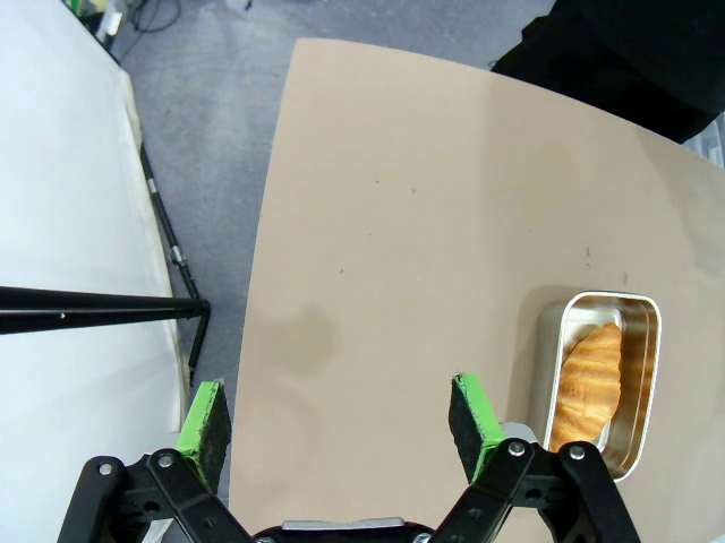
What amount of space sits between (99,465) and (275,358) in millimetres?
263

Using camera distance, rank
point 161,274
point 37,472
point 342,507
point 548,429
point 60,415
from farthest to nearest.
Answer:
point 161,274 > point 60,415 > point 37,472 > point 342,507 > point 548,429

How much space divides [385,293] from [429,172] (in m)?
0.117

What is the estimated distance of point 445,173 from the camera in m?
0.360

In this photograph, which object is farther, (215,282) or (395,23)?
(395,23)

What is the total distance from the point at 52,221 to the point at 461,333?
81.1cm

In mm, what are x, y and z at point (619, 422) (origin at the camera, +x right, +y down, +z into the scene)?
(273, 146, 345)

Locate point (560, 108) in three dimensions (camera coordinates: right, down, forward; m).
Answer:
(0.218, -0.183, 0.372)

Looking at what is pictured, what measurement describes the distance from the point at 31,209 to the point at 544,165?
854 millimetres

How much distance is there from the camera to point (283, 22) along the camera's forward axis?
128.5cm

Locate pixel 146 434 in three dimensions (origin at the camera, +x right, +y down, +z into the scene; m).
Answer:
(-0.513, 0.383, 0.880)

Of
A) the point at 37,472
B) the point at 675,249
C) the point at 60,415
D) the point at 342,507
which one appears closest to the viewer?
the point at 342,507

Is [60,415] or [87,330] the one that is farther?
[87,330]

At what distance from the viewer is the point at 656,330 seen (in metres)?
0.311

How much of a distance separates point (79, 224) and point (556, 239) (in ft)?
3.067

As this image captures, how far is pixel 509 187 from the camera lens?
0.363 m

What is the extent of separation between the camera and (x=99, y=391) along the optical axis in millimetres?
735

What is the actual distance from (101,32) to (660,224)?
170.2 cm

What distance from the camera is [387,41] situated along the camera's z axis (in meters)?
1.311

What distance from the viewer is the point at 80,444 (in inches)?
24.76

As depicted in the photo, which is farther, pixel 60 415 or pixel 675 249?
pixel 60 415

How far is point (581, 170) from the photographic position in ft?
1.214

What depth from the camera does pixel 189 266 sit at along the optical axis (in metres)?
1.216
